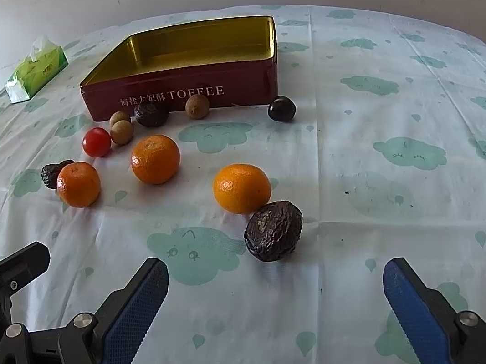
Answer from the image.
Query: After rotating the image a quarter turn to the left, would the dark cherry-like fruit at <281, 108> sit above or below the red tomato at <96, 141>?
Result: above
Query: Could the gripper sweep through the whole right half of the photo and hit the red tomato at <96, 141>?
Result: no
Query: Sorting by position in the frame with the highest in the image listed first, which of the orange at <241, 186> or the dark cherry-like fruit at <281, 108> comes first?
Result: the dark cherry-like fruit
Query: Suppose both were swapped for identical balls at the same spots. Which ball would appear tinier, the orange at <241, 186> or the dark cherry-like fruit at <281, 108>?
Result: the dark cherry-like fruit
